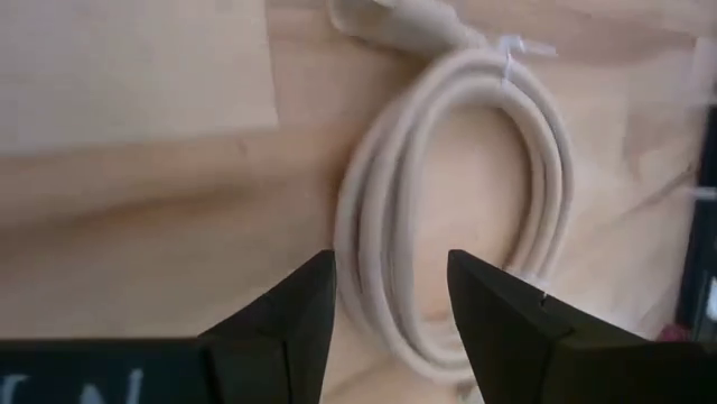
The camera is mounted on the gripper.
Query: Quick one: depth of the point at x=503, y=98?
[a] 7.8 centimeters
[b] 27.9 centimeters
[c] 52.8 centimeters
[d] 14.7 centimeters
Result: [d]
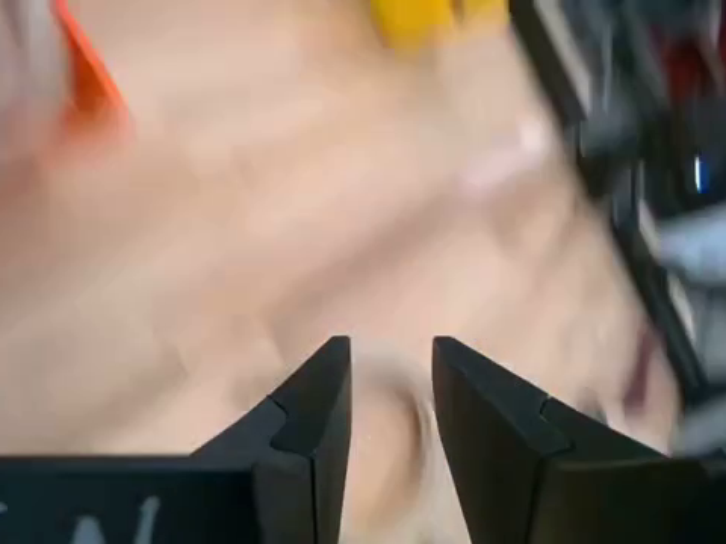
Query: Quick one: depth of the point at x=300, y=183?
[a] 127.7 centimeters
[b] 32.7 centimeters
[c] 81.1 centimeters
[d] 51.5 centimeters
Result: [b]
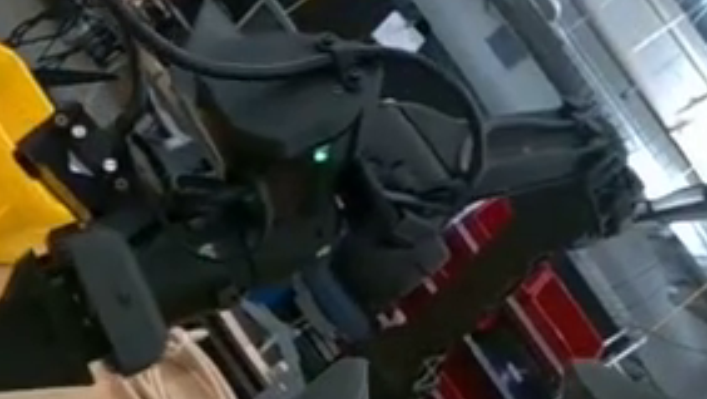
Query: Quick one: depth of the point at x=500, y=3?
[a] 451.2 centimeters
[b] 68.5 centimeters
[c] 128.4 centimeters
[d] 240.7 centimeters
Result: [a]
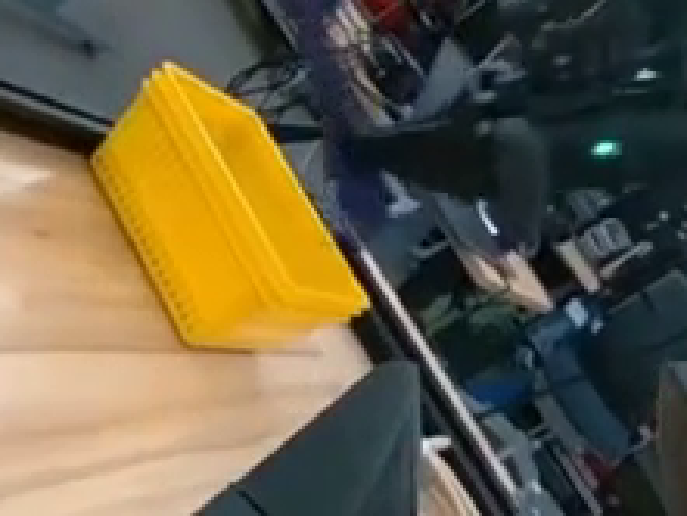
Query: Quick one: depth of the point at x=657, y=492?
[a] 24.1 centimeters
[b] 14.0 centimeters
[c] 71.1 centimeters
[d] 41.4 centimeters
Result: [c]
